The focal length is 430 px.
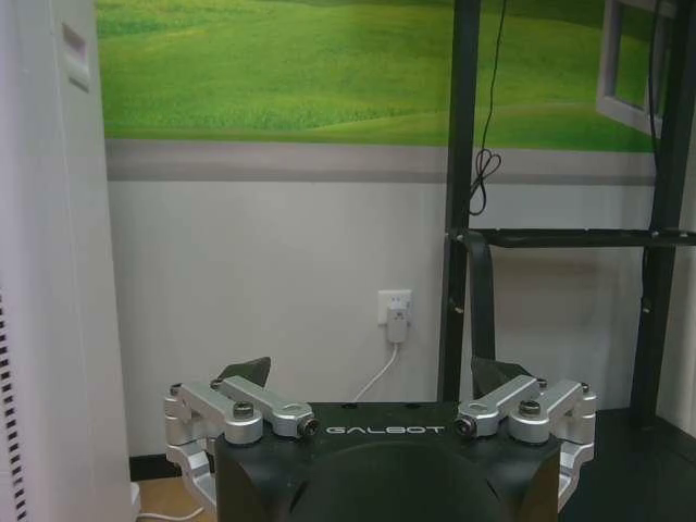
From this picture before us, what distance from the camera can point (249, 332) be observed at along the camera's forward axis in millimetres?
1004

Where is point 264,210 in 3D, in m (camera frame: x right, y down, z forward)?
(-0.189, -0.130, 0.964)

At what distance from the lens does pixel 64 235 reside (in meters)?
0.539

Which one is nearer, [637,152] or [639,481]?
[639,481]

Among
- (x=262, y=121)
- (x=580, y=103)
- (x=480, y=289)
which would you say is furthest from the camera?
(x=580, y=103)

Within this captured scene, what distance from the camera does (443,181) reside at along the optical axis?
1029 millimetres

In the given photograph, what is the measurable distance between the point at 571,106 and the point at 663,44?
28.4 centimetres

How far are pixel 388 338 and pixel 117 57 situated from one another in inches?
33.10

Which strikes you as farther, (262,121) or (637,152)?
(637,152)

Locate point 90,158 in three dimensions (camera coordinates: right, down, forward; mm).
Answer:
(-384, -164, 633)

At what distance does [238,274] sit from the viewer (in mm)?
977

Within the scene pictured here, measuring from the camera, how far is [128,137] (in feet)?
2.912

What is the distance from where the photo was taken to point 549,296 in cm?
113.7

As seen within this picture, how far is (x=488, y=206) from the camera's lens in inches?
41.97

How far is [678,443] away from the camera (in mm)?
1023

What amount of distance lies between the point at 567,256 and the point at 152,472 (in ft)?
3.822

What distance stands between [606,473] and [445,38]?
3.352 feet

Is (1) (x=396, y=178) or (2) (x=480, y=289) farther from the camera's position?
(1) (x=396, y=178)

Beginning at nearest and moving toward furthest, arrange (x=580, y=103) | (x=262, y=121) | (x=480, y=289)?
(x=480, y=289), (x=262, y=121), (x=580, y=103)

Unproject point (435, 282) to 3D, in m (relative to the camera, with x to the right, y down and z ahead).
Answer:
(0.215, 0.035, 1.068)

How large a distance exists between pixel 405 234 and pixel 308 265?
0.800 feet

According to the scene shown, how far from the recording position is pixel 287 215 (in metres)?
0.975

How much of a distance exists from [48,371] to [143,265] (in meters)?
0.468
